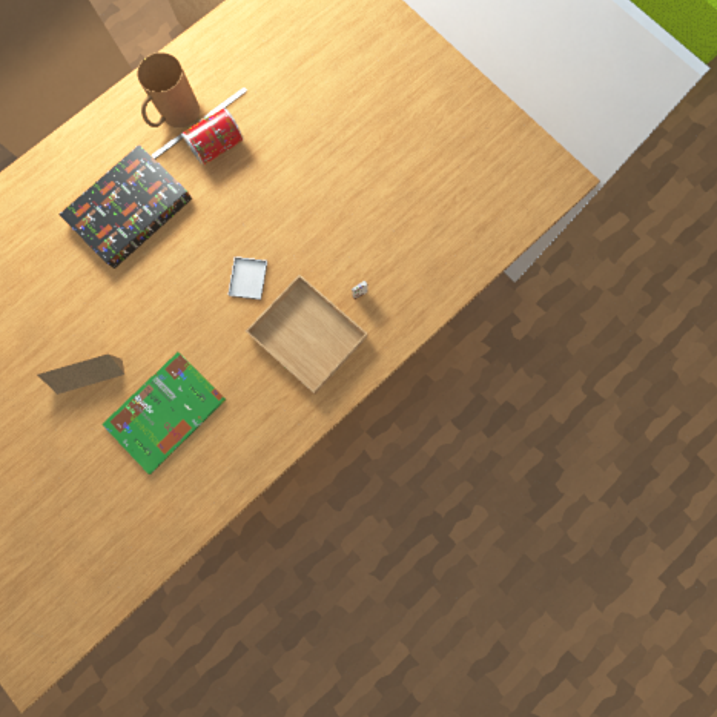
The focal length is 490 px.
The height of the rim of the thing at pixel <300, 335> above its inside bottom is 2.8 centimeters.
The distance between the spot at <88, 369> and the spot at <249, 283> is 36.5 centimeters.
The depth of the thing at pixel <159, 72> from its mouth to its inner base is 11.3 centimeters.
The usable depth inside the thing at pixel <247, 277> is 0.8 centimeters.
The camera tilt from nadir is 10°.
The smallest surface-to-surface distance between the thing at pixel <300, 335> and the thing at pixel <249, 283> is 3.2 centimeters.
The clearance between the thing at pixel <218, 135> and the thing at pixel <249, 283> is 21.9 centimeters.
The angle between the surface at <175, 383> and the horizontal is 0°.
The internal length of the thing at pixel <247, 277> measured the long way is 8.3 centimeters.
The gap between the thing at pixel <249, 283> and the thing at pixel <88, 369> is 25.6 centimeters.
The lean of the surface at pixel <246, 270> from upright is 90°.
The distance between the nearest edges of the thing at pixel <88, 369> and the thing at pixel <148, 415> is 4.7 centimeters.
